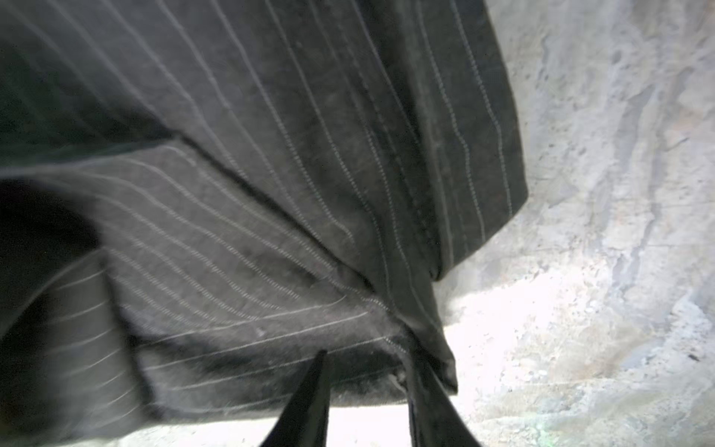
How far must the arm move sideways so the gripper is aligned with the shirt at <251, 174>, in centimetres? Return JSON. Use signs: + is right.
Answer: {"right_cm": -3.4}
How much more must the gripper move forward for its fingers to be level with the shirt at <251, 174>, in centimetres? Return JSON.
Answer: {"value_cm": 1.5}
